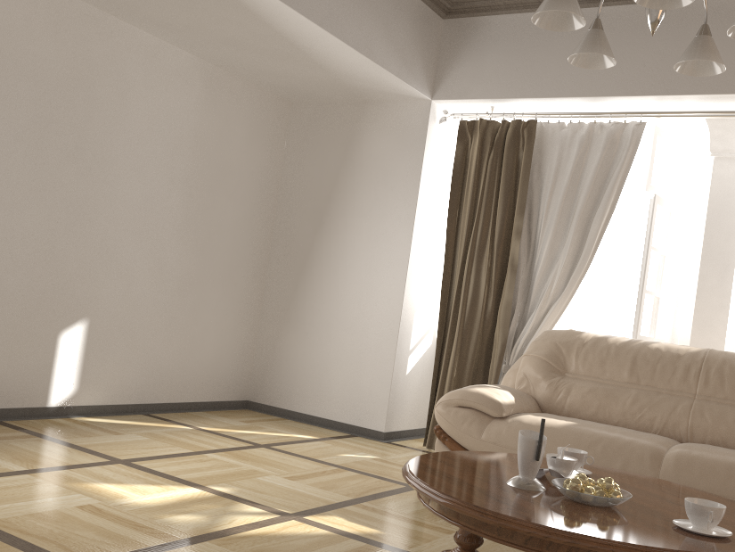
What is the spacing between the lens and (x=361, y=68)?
15.9 ft

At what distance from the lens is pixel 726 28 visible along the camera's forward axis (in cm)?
434

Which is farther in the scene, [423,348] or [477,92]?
[423,348]

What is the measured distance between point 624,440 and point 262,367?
124 inches

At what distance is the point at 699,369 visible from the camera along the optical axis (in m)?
3.70

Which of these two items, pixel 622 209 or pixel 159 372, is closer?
pixel 159 372

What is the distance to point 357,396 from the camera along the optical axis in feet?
17.6

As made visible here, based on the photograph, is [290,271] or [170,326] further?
[290,271]

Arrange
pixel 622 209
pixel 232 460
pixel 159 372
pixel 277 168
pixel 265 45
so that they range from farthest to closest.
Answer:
1. pixel 277 168
2. pixel 622 209
3. pixel 159 372
4. pixel 265 45
5. pixel 232 460

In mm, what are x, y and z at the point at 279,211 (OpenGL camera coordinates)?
(-654, 476, -5914)

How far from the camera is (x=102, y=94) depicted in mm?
4574

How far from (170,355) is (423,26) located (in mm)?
2695

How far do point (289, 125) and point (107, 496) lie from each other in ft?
11.6

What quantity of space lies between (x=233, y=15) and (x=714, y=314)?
3.27 m

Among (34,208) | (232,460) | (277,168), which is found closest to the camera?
(232,460)

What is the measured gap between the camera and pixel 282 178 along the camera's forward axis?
5.93 metres

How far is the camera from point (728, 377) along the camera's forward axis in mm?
3616

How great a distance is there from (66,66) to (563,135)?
2.95 metres

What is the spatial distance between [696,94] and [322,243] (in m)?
2.64

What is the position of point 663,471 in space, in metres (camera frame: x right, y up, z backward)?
(1.19, -0.78, -3.12)

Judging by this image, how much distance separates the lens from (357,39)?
4.54 m

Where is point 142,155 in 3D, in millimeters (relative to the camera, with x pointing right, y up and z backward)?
(-1363, 727, -4850)

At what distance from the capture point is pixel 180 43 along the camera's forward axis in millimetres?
4906
